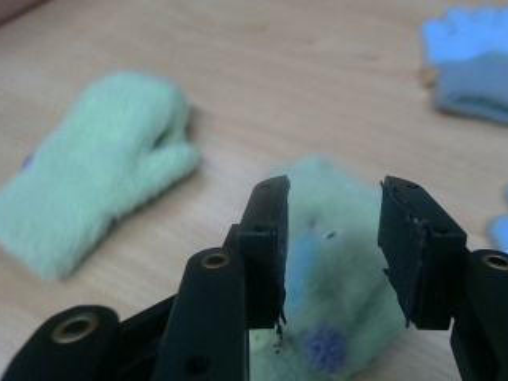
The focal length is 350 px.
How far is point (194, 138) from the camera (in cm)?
20.3
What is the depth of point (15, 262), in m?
0.160
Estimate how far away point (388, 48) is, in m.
0.252
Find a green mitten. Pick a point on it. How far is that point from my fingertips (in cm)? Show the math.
Where the fingertips would meet: at (328, 210), depth ~ 11.2 cm
Green mitten: at (115, 154), depth ~ 16.7 cm
Forward = object depth - fingertip depth = 16.7 - 11.2 = 5.5 cm
Right of the fingertips ~ -9.9 cm
Down from the fingertips ~ -2.4 cm
Total distance = sqrt(forward**2 + right**2 + down**2) = sqrt(5.5**2 + (-9.9)**2 + (-2.4)**2) = 11.6 cm
